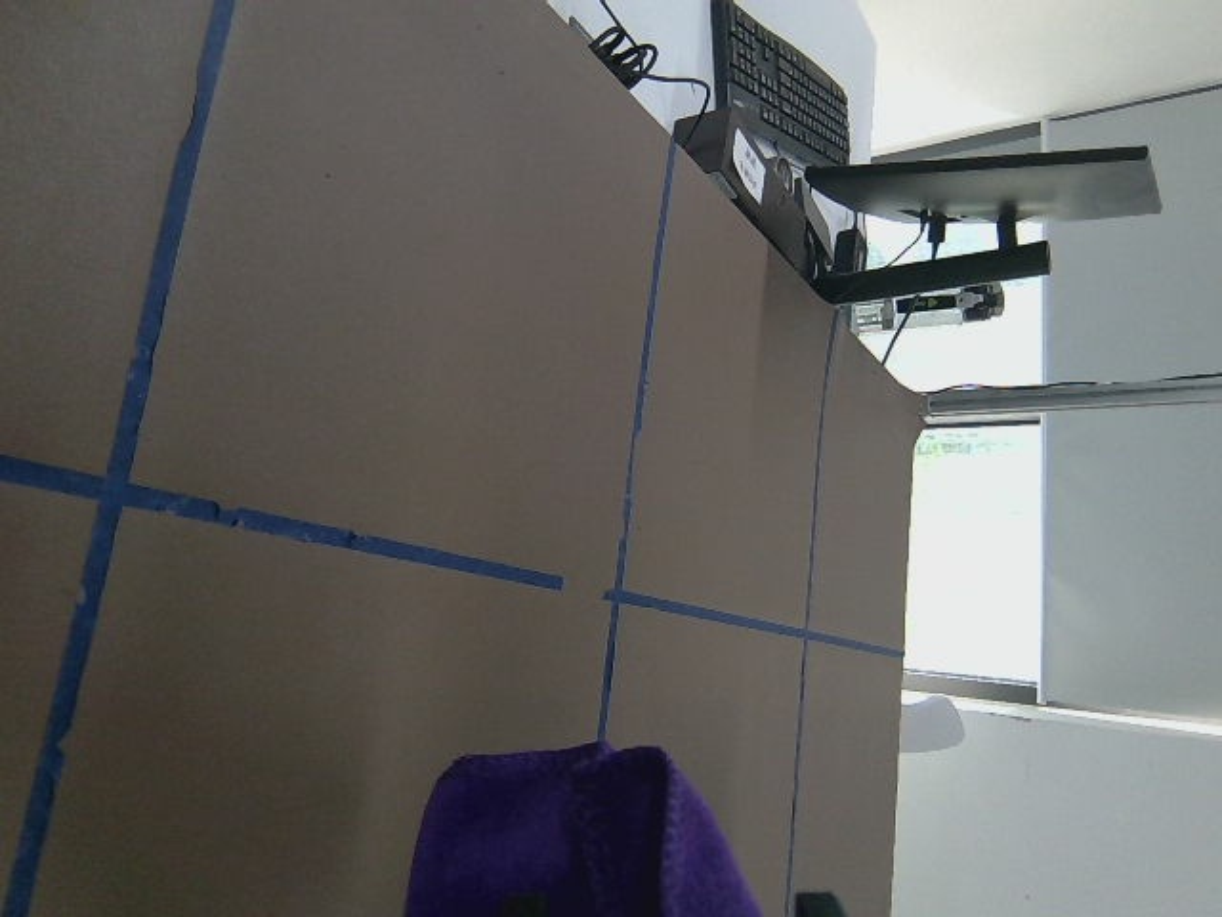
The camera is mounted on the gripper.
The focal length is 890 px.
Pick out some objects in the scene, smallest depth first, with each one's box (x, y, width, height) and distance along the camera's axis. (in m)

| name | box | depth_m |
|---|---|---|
| black monitor | [806, 147, 355, 157] | 0.886 |
| black keyboard | [712, 0, 138, 166] | 1.155 |

